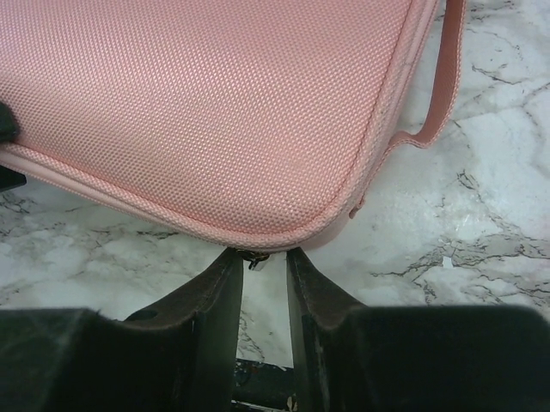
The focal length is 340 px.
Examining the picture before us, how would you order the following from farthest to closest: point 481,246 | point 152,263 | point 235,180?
1. point 152,263
2. point 481,246
3. point 235,180

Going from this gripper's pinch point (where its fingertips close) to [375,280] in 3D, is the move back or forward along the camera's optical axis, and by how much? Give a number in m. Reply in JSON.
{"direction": "forward", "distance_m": 0.050}

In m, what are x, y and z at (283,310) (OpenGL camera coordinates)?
(0.003, -0.062, -0.203)

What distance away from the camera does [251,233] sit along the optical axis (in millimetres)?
117

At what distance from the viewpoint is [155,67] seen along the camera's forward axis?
0.400 ft

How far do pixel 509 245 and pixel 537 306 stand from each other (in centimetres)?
3.6

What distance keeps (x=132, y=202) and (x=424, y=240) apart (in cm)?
16.1

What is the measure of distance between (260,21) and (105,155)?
0.248 feet

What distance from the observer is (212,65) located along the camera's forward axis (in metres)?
0.122

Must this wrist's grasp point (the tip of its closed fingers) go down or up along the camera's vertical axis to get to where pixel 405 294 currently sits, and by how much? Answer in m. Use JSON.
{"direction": "down", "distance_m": 0.031}

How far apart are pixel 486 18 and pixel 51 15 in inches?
9.59

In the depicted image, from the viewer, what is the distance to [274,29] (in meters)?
0.124

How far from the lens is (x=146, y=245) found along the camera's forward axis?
0.720 feet

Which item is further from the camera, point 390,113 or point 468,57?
point 468,57

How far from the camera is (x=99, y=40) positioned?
125 mm

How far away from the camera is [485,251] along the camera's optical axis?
0.635 ft

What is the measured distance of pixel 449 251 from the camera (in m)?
0.196

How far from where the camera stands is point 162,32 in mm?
125

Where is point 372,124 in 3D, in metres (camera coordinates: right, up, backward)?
(0.033, 0.029, -0.118)

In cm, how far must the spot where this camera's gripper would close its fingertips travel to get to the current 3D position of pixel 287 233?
3.6

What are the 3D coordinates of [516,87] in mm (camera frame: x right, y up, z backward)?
(148, 74, -206)

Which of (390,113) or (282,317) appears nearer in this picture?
(390,113)

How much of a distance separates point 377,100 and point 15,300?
0.844 ft

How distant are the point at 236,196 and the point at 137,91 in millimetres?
53

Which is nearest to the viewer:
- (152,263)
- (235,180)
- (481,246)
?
(235,180)

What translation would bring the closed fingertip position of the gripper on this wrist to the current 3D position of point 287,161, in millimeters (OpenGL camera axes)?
(10, 35, 33)

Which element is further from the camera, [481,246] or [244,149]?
[481,246]
